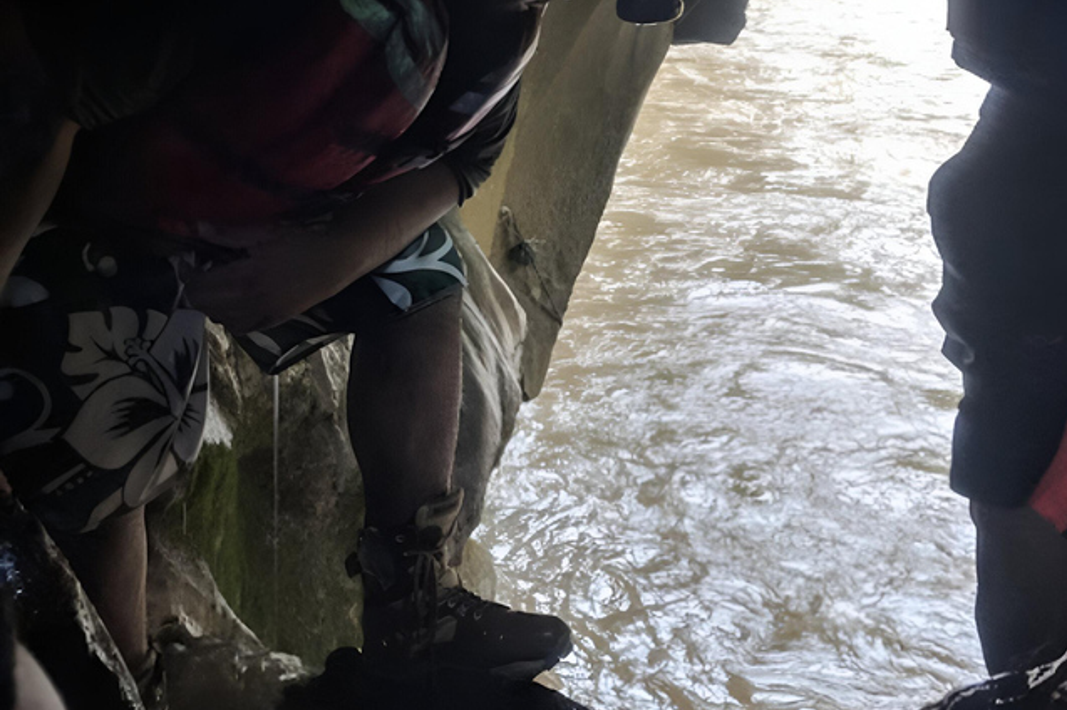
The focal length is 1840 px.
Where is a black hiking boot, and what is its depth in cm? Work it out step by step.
Pixel: (441, 608)
Opposite edges: (355, 553), (540, 672)
Size in the image = √((540 − 355)² + (672 − 553)²) = 220 px
Actual size ≈ 32.5 cm
Distance from the camera = focal length × actual size ÷ size in the image = 1840 × 32.5 ÷ 220 = 271.8 cm
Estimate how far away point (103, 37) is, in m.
2.023
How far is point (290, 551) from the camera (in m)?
3.721
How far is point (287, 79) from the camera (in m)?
2.211
